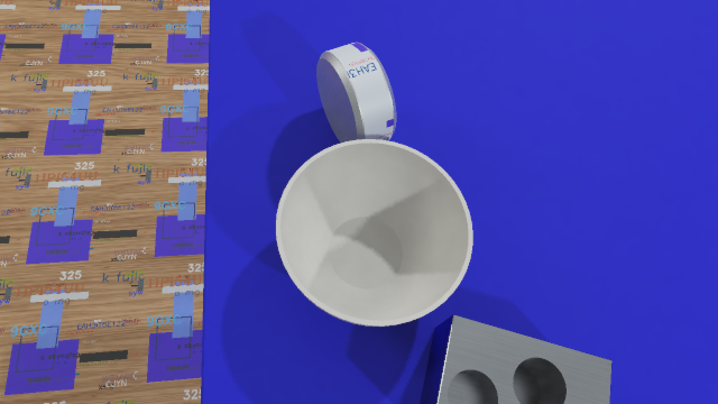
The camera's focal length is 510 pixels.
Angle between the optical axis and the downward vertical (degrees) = 24
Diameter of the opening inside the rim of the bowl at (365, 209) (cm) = 13.2
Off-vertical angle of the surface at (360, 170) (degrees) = 30
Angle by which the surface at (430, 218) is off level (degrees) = 55
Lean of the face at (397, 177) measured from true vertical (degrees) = 31
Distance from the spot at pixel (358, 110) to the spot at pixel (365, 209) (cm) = 8.5
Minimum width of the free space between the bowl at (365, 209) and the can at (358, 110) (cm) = 0.7
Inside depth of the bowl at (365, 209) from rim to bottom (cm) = 6.0
